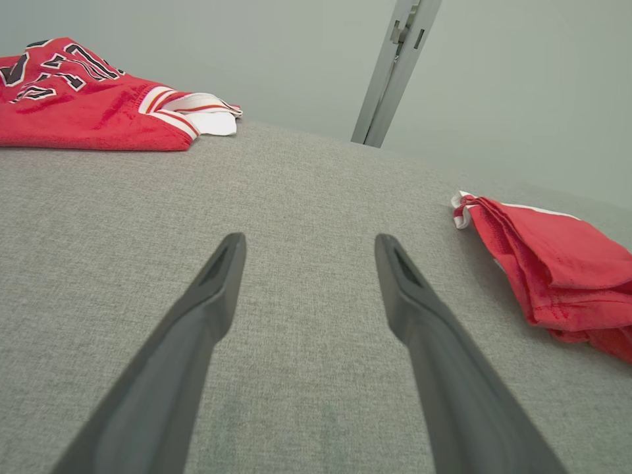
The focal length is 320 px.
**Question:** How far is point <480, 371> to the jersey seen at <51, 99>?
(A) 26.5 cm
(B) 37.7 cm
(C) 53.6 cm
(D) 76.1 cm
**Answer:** (B) 37.7 cm

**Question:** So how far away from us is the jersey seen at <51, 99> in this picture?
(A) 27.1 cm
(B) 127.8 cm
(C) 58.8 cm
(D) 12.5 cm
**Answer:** (A) 27.1 cm

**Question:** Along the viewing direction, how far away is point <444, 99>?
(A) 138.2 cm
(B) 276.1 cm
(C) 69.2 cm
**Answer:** (C) 69.2 cm

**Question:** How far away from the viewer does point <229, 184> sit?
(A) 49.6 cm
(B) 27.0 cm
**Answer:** (B) 27.0 cm

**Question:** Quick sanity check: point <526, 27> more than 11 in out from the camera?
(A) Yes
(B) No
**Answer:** (A) Yes

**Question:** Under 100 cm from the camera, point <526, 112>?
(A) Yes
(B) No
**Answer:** (A) Yes

